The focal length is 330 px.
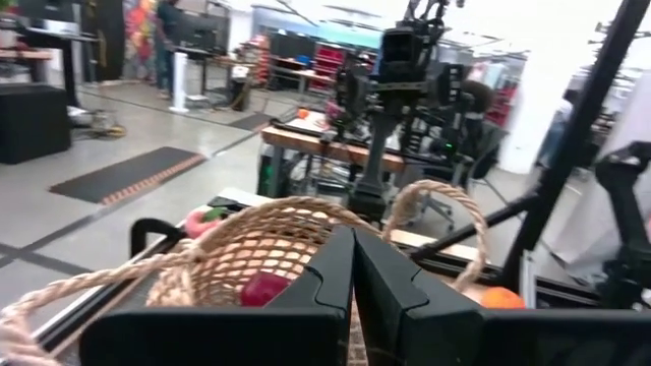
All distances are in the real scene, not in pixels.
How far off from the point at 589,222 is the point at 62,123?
4.872m

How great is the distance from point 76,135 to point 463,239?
4.241 m

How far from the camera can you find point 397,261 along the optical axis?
78mm

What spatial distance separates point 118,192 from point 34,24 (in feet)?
6.791

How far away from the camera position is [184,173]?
323.7 centimetres

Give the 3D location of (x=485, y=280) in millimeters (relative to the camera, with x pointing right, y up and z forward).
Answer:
(369, -220, 764)

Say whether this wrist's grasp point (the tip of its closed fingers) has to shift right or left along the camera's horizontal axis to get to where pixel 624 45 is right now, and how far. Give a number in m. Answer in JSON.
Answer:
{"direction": "right", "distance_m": 0.510}

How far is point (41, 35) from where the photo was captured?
3218 mm

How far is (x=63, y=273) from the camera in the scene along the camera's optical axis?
5.654ft

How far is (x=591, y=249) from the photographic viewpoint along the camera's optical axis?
2.743 m

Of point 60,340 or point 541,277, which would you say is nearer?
point 60,340

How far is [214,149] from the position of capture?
4.024 m

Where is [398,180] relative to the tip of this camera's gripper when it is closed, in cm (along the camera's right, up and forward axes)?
(33.1, 4.5, 148.5)

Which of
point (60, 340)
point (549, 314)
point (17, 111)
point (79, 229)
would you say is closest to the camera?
point (549, 314)

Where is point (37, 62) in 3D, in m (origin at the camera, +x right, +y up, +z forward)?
(-2.804, 1.191, 3.146)

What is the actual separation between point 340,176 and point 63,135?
8.771 ft

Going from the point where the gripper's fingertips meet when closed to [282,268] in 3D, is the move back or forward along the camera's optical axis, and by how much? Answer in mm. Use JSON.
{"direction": "forward", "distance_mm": 418}

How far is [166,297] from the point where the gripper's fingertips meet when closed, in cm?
27.2

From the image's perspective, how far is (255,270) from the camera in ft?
1.713

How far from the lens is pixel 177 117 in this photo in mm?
5067

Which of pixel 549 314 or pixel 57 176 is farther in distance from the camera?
pixel 57 176

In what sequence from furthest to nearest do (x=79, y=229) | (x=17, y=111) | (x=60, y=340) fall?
(x=17, y=111), (x=79, y=229), (x=60, y=340)

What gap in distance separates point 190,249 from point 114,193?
2804 mm

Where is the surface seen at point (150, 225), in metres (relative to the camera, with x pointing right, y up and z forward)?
(-0.361, -0.080, 0.667)

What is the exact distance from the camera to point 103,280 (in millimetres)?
224

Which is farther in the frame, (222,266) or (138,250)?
(138,250)

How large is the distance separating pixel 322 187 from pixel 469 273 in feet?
8.139
